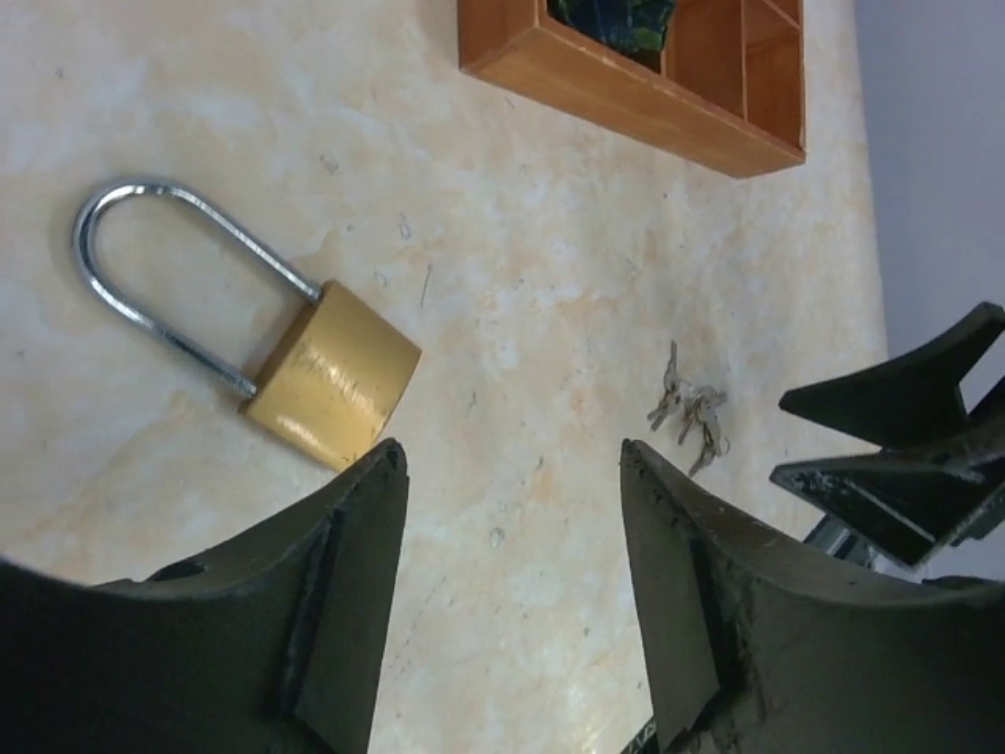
Operator: will need to grip the padlock, how wide is it
Robot: 4.5 centimeters
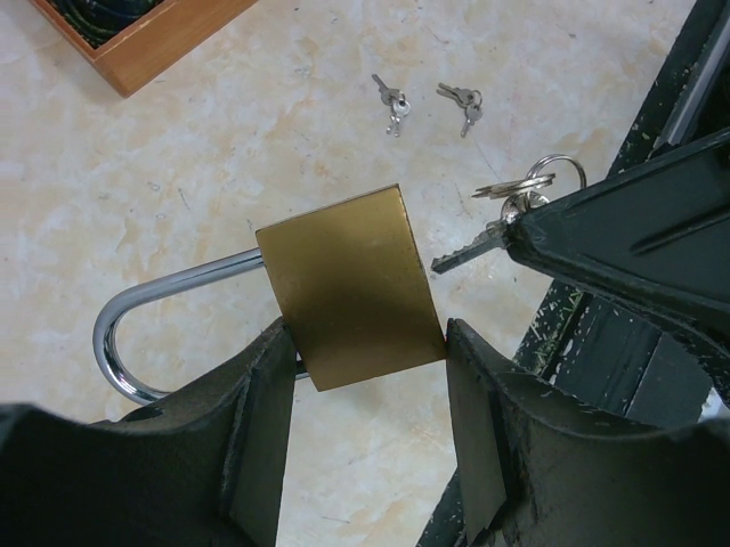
Operator: will need to grip the square brass padlock, how wide is it
Robot: 4.4 centimeters
